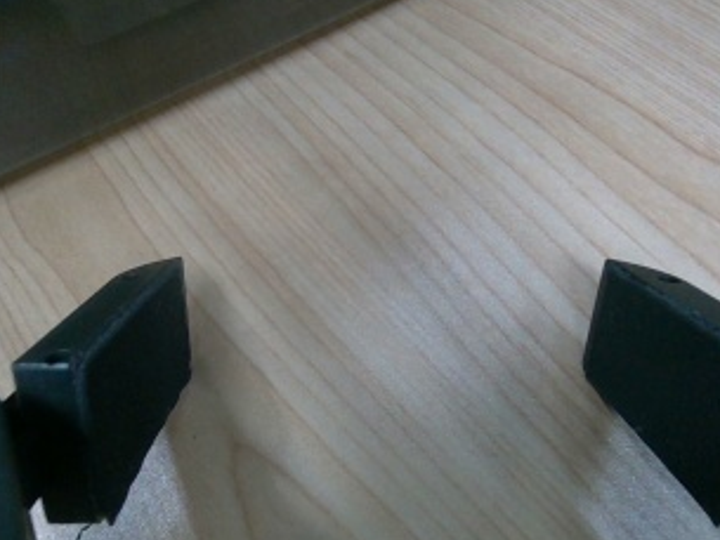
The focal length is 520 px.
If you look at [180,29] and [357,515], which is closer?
[357,515]

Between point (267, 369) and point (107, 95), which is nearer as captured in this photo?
point (267, 369)

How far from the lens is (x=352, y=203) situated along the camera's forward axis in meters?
0.119

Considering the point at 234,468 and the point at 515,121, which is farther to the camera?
the point at 515,121

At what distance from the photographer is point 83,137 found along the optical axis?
126mm

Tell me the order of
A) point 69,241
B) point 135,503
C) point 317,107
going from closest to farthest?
point 135,503, point 69,241, point 317,107

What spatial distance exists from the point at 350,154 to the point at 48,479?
0.092 metres

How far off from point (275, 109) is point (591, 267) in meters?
0.085

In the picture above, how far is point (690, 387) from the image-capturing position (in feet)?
0.229

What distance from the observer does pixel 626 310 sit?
0.081 m

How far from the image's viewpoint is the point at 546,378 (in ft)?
0.333

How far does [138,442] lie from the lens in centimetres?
7.1

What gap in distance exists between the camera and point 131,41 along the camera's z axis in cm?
14.0

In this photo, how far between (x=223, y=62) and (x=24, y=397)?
10.7 centimetres

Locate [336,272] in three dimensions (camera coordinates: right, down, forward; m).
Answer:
(-0.005, 0.000, 0.111)

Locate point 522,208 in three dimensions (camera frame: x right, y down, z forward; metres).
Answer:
(0.037, -0.014, 0.120)

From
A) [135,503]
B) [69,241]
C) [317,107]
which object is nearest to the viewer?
[135,503]

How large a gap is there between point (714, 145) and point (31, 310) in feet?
0.538

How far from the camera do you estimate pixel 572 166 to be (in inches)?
4.96

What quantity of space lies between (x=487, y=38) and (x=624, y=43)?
3.8 cm

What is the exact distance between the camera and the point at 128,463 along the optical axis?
6.9 centimetres

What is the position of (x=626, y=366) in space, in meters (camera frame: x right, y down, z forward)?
(0.041, 0.015, 0.081)

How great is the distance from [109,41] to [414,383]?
0.408 feet
